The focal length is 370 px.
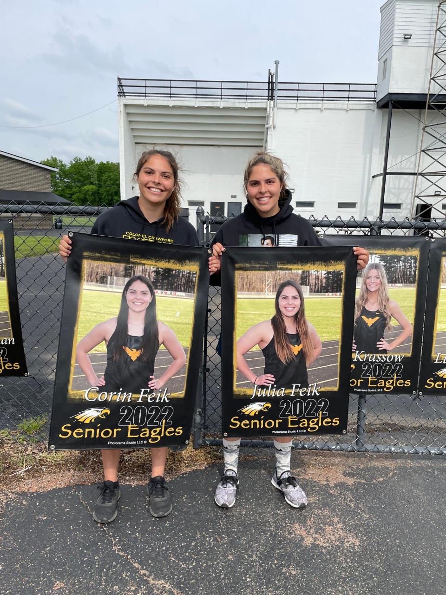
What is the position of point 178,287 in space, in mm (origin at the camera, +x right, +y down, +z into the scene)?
(-277, -59, 2303)

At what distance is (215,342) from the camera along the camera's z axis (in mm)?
6223

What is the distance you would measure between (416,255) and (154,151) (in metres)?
1.97

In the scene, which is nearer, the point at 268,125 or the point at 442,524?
the point at 442,524

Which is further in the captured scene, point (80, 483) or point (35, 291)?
point (35, 291)

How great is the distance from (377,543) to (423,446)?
1208 mm

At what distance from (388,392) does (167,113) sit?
19777 millimetres

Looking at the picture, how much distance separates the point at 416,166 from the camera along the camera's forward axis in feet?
56.4

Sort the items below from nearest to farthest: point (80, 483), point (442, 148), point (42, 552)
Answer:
1. point (42, 552)
2. point (80, 483)
3. point (442, 148)

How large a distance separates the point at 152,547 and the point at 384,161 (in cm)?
1848

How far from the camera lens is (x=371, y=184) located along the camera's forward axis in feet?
59.0

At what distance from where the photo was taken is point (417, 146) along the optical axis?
17.2 metres

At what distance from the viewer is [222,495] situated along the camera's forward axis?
2.49m

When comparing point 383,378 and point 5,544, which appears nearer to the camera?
point 5,544

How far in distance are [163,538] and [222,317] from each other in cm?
136

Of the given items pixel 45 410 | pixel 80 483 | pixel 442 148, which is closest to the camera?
pixel 80 483

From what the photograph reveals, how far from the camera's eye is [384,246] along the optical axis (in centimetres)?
268

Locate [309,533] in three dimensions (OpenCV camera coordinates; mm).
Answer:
(527, 1436, 2262)

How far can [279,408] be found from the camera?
8.02 ft

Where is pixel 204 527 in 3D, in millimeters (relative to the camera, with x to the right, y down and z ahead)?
(-113, 1417, 2295)

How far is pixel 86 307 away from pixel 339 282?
158 cm

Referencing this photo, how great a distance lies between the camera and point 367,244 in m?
2.69

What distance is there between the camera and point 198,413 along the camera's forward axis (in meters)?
3.00
